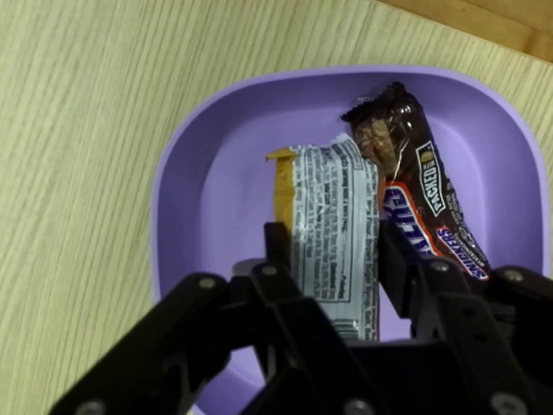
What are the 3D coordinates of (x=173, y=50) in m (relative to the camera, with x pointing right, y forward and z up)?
(-0.054, 0.218, 0.082)

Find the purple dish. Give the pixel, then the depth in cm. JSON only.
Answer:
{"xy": [242, 190], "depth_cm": 22.4}

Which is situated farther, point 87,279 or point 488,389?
point 87,279

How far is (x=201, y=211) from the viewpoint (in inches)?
8.80

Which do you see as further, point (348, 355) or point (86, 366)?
point (86, 366)

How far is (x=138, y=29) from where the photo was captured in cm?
21.6

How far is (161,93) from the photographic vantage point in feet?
0.72

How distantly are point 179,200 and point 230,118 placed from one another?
0.160ft

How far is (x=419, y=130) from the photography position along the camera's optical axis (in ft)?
0.64

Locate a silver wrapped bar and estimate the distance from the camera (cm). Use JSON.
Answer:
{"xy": [330, 195], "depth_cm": 15.7}

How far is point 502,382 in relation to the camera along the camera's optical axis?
76 mm

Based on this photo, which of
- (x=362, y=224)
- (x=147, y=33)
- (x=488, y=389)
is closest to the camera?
(x=488, y=389)

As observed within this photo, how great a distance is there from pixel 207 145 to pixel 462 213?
0.423ft

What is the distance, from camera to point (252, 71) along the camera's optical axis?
0.22 m

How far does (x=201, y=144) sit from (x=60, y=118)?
0.08m

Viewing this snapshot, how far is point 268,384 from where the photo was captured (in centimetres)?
8.7

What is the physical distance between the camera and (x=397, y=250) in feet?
0.47

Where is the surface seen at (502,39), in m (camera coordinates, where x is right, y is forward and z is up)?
(0.116, 0.224, 0.086)

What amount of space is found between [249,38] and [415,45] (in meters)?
0.09
